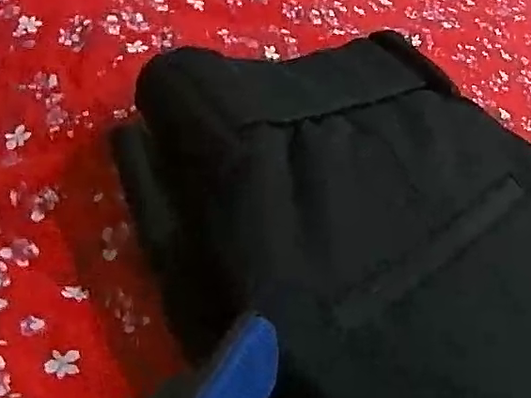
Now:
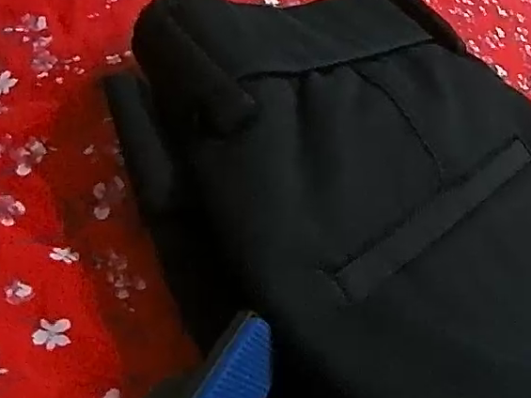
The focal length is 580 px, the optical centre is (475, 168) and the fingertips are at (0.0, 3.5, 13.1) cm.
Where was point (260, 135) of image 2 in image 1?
[256, 181]
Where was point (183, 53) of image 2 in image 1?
[183, 105]
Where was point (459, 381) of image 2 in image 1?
out of view
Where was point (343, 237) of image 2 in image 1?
[337, 273]
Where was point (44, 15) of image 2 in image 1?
[55, 73]
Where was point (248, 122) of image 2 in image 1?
[244, 169]
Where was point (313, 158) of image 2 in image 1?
[306, 201]
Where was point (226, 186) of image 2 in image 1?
[222, 229]
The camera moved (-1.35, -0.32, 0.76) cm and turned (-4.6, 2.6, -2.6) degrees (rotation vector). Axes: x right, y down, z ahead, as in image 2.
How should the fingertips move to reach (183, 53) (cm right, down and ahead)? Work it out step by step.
Match in image 1: (183, 105)
Lens distortion: large, but it mostly cancels out here
With the camera's turn undone = (183, 105) rotated by (4.6, -2.6, 2.6) degrees = (149, 41)
Parallax in x = 149 - 183 = -34 px
Pixels from centre = 149 - 475 = -326 px
Depth = (focal length · move right - pixels from centre · move ahead) / parallax = (580 · (-1.35) - (-326) · 0.76) / (-34) = (-783 - (-247.76)) / (-34) = -535.24 / (-34) = 15.7 cm
Right of the camera ≈ -8.8 cm
Down from the camera ≈ -3.5 cm
Offset = (right, down, depth) - fingertips = (-8.8, -3.5, 15.7) - (0.0, 3.5, 13.1) = (-8.8, -7.0, 2.6) cm
Between the fingers? no
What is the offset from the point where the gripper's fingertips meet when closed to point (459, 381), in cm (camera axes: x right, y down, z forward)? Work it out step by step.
Match in image 1: out of view, so can't triangulate
Depth ≈ 13.8 cm
Right of the camera ≈ -0.4 cm
Down from the camera ≈ 5.3 cm
Offset = (right, down, depth) - fingertips = (-0.4, 5.3, 13.8) - (0.0, 3.5, 13.1) = (-0.4, 1.8, 0.7) cm
Between the fingers? no
